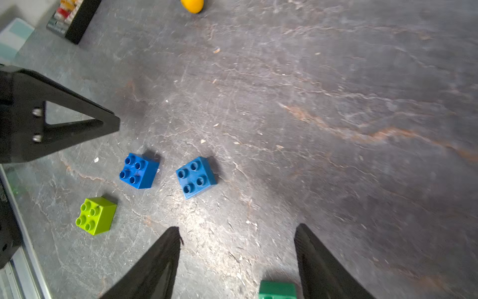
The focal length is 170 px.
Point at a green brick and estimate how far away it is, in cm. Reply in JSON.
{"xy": [98, 209], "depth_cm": 20.2}
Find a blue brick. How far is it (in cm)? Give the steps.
Location: (195, 175)
Opposite edges: (180, 184), (210, 169)
Apparent span = √((210 − 180)² + (184 − 169)²) = 34 px
Physical span ≈ 3.6 cm
Depth = focal length × physical span ÷ apparent span = 170 × 3.6 ÷ 34 = 18.0 cm
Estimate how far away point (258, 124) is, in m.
0.188
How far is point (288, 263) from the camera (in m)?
0.158
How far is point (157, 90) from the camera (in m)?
0.234
